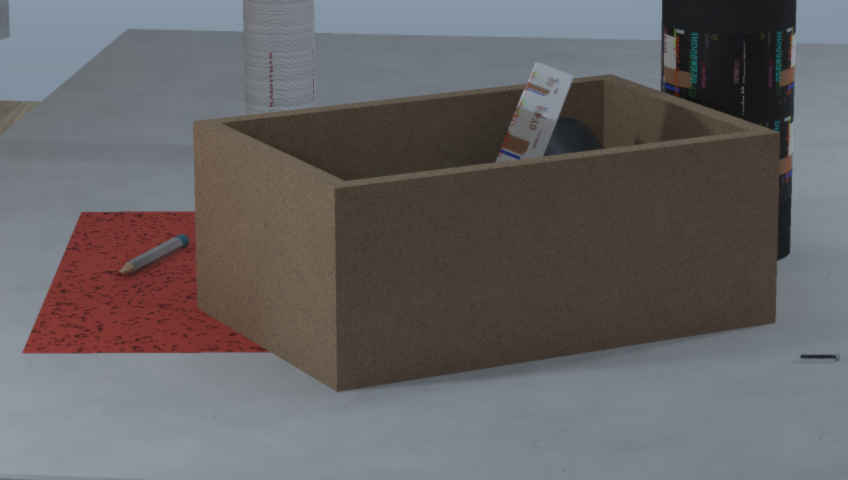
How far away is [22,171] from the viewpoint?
2.356 metres

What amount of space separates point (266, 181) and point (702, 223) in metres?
0.265

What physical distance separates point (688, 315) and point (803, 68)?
0.828 metres

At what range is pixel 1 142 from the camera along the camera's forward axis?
2.451m

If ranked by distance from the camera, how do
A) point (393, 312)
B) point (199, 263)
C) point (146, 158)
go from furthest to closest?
point (146, 158) → point (199, 263) → point (393, 312)

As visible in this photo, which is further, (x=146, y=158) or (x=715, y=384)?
(x=146, y=158)

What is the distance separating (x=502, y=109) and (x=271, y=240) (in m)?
0.237

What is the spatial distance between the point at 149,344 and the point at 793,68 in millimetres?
474

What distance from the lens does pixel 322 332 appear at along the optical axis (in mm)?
1830

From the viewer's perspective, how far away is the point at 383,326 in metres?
1.826

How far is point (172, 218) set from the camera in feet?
7.269

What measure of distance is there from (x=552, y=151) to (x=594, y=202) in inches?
4.84

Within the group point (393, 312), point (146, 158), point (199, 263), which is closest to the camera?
point (393, 312)

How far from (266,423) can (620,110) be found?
413mm

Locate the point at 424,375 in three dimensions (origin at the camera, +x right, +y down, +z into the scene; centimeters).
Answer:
(0.0, 7.9, 184.6)

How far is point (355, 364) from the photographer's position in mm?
1823

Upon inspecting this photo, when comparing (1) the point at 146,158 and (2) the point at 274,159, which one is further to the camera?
(1) the point at 146,158

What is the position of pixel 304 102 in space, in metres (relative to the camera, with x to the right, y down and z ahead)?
(-0.089, -0.103, 2.373)

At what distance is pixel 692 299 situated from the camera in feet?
6.307

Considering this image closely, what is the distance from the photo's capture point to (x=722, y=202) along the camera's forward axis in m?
1.917

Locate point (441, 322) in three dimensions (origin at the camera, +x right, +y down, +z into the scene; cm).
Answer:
(1.0, 4.8, 184.4)

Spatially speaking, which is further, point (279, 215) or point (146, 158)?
point (146, 158)

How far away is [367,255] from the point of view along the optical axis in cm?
181.1
